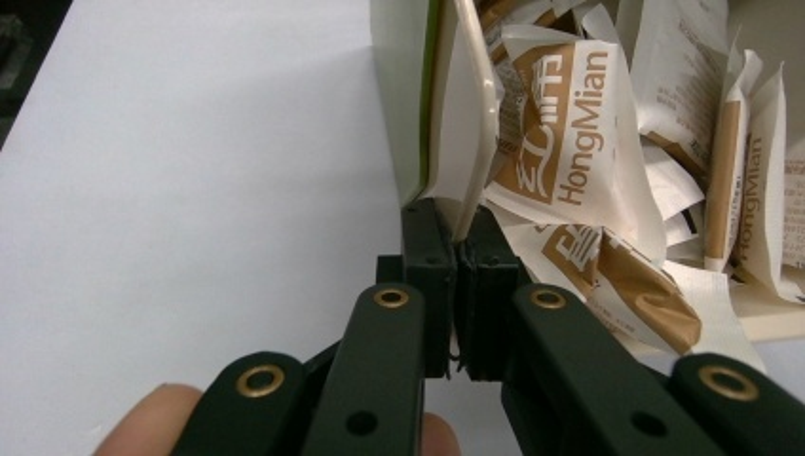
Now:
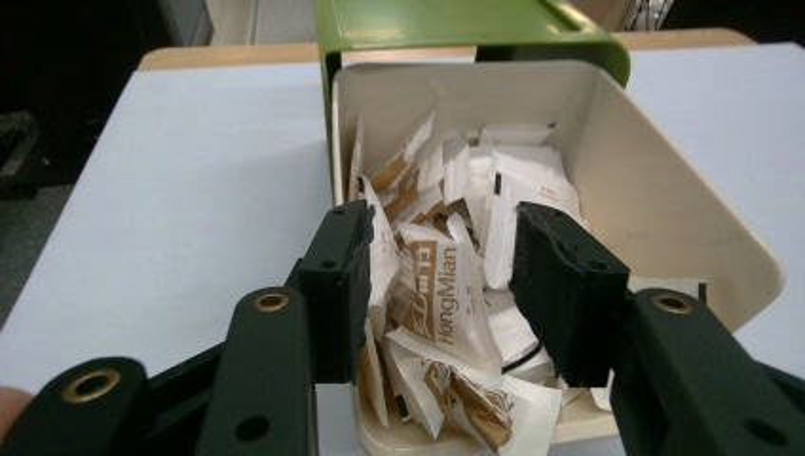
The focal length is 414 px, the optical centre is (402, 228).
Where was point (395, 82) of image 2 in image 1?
out of view
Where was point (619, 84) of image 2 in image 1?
out of view
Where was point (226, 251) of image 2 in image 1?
[240, 209]
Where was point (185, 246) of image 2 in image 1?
[181, 198]
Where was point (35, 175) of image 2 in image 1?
hidden
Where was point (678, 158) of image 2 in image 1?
out of view
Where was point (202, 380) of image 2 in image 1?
on the gripper
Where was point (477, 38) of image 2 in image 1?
out of view
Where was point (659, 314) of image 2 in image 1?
on the gripper
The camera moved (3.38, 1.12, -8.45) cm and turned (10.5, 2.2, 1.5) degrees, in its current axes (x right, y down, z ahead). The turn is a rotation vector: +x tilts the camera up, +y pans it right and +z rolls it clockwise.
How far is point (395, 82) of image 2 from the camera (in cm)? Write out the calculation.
In image 1: out of view, so can't triangulate
Estimated depth ≈ 19.3 cm
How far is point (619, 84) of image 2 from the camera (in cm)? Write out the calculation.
In image 1: out of view, so can't triangulate
Estimated depth ≈ 19.2 cm
